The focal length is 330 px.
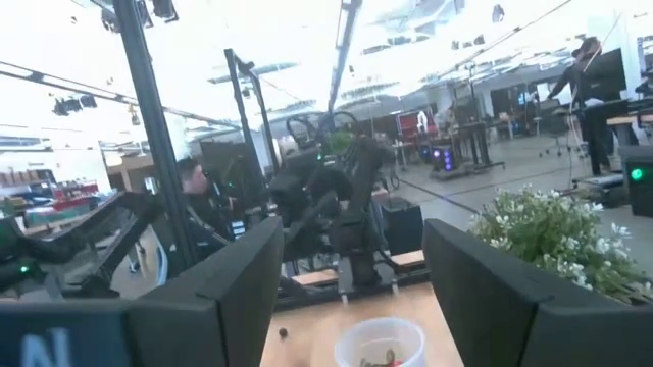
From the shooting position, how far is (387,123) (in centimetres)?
445.4

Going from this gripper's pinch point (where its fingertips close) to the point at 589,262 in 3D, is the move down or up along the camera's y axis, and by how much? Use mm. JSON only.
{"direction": "down", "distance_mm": 60}

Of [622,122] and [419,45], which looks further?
[419,45]

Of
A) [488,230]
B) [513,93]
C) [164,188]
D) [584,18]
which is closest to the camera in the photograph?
[488,230]

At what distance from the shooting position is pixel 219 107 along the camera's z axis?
4191 mm

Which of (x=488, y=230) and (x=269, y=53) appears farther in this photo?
(x=269, y=53)

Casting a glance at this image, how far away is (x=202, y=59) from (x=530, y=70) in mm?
4094

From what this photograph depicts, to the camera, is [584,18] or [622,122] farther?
[584,18]

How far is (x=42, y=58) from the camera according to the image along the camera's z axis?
322.2 cm

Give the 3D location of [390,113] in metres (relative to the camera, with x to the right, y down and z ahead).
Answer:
(0.875, -0.931, 4.430)

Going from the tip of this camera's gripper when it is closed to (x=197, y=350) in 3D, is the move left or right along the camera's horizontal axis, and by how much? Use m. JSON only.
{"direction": "left", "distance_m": 0.029}

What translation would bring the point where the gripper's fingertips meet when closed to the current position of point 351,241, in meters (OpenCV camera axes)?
(0.041, 0.095, 0.535)

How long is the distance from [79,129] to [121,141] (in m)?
0.439

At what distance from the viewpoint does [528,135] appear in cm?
421.9

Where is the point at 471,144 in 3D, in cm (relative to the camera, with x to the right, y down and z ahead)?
(194.1, -51.3, 435.0)

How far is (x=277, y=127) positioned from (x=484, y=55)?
109.91 inches

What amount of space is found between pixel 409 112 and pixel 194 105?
2.780 metres

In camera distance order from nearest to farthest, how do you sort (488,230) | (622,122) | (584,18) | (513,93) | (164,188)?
1. (488,230)
2. (164,188)
3. (622,122)
4. (584,18)
5. (513,93)

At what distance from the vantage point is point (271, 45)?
13.904 ft

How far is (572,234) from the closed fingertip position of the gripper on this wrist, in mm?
334

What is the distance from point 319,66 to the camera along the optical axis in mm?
4391

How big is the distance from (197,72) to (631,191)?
4.469 metres

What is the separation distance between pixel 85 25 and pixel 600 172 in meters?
5.400

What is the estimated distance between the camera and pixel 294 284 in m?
0.732

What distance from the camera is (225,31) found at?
398.6 cm

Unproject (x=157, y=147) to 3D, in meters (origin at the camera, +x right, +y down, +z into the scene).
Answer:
(-0.358, -0.077, 0.704)

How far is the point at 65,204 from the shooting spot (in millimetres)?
3455
